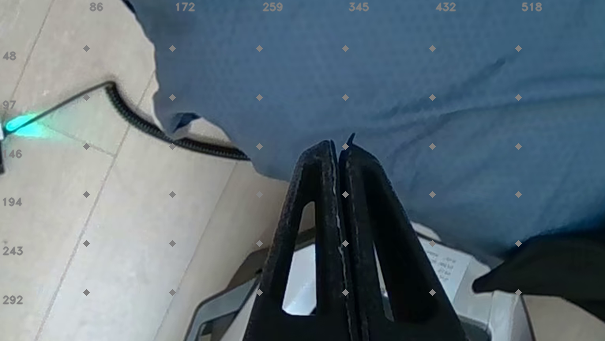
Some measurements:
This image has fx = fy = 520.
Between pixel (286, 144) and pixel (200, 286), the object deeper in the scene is pixel (200, 286).
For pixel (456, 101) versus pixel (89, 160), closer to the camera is pixel (456, 101).
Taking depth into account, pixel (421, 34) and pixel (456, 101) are 0.055m apart.
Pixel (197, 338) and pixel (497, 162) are 0.561m apart.
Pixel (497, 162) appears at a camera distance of 0.400m.
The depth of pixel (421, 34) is 0.364m.
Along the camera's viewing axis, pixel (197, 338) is 0.782m out.
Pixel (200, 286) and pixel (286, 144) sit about 0.670m from each other.
